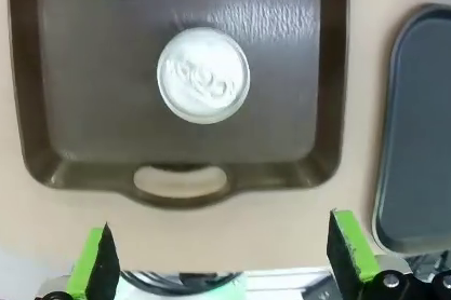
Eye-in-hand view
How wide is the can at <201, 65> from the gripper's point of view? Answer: 0.051 m
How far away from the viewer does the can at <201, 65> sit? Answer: 0.216 m
